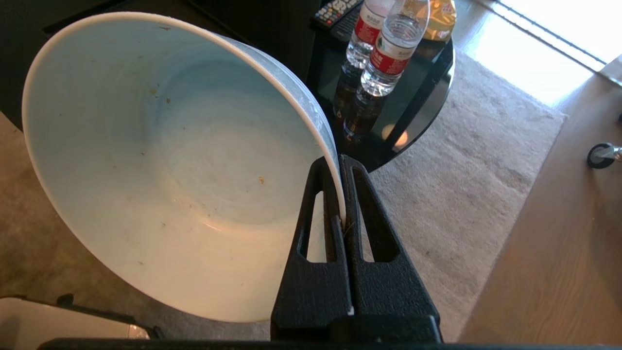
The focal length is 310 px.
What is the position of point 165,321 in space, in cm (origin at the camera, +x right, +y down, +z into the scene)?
(-34.8, 35.0, 74.5)

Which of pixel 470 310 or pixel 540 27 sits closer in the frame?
pixel 470 310

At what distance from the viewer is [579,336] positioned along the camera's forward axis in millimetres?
892

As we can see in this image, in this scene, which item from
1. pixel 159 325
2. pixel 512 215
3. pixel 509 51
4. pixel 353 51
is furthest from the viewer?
pixel 509 51

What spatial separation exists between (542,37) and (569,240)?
3.653 feet

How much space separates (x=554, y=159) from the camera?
1.202m

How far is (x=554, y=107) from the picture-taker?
1.349 m

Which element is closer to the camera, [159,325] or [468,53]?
[159,325]

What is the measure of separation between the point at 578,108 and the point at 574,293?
0.867m

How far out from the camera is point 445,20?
0.662m

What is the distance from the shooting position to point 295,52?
2.012 ft

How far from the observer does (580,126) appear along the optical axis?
131.6 cm

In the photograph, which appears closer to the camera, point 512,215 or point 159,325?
point 159,325

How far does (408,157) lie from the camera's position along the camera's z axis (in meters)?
1.078

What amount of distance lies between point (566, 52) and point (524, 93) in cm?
49.1

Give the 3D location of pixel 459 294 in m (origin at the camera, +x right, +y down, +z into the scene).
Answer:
(0.423, 0.341, 0.885)

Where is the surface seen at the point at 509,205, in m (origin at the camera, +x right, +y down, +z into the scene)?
(0.680, 0.104, 1.059)

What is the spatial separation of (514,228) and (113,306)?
3.906 feet

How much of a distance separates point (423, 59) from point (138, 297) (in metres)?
0.863

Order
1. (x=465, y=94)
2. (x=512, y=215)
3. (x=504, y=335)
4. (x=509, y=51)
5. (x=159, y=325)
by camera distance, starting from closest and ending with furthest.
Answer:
(x=159, y=325)
(x=504, y=335)
(x=512, y=215)
(x=465, y=94)
(x=509, y=51)

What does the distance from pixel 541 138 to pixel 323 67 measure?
3.590 ft

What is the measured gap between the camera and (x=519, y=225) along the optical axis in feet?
3.400

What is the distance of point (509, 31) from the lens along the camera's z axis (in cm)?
156.3
